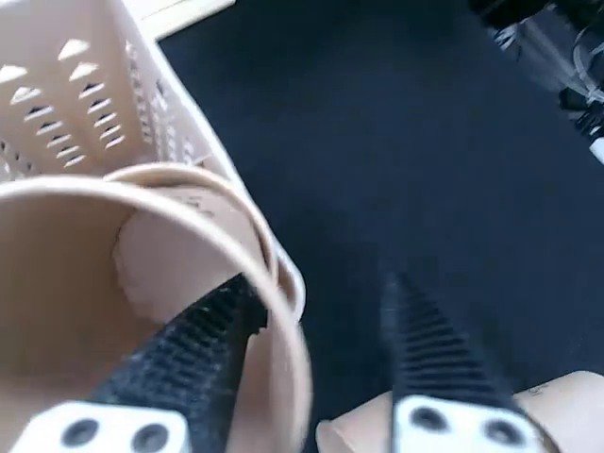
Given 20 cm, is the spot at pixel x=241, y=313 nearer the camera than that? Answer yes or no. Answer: Yes
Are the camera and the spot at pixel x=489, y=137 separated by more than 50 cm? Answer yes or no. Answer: No
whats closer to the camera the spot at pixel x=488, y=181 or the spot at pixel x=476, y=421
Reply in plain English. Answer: For the spot at pixel x=488, y=181 versus the spot at pixel x=476, y=421, closer to the camera is the spot at pixel x=476, y=421.
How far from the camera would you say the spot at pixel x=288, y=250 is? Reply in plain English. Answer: Along the camera's viewing axis, the spot at pixel x=288, y=250 is 32.6 cm out.
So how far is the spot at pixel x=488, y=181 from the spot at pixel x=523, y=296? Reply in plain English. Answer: The real-world distance between the spot at pixel x=488, y=181 and the spot at pixel x=523, y=296 is approximately 10.3 cm.
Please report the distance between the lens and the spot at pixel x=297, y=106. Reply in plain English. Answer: From the viewpoint of this photo, the spot at pixel x=297, y=106 is 35.1 cm away.
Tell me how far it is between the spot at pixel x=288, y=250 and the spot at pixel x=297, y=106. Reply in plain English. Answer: The actual distance between the spot at pixel x=288, y=250 and the spot at pixel x=297, y=106 is close to 12.0 cm.
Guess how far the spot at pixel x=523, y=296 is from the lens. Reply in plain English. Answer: The spot at pixel x=523, y=296 is at a depth of 36.7 cm.
